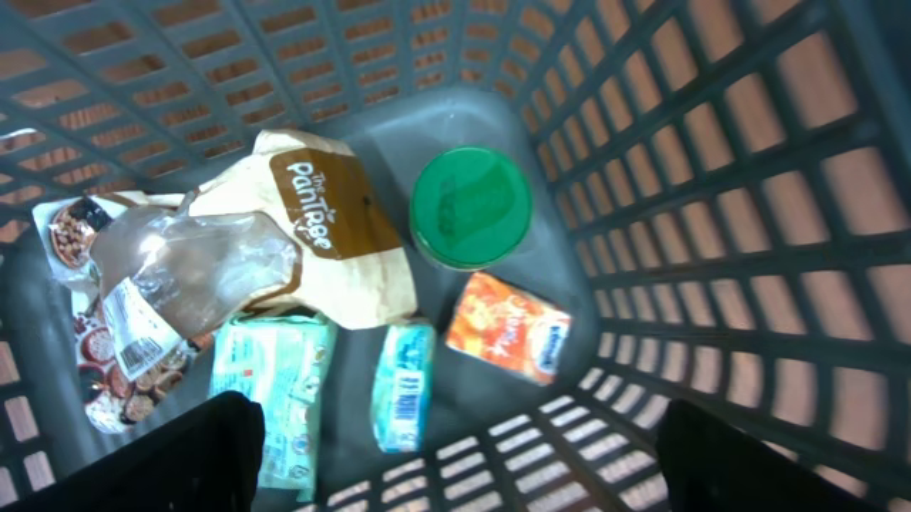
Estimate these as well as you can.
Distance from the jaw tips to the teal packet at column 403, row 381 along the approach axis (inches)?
5.5
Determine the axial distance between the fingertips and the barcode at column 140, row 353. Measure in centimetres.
13.5
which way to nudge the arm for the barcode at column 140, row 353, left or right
left
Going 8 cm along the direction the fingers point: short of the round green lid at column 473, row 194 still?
yes
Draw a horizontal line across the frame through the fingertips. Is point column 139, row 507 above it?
no
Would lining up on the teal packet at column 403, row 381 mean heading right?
no
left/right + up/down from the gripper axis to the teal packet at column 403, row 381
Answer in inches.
left by 1.2 / down by 4.4
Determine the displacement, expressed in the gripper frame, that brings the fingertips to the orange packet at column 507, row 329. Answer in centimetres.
right by 3.2 / down by 9.9 / forward by 17.5
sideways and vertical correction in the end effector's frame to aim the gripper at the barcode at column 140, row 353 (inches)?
left by 7.0 / down by 3.5
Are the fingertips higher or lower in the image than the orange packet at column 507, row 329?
lower
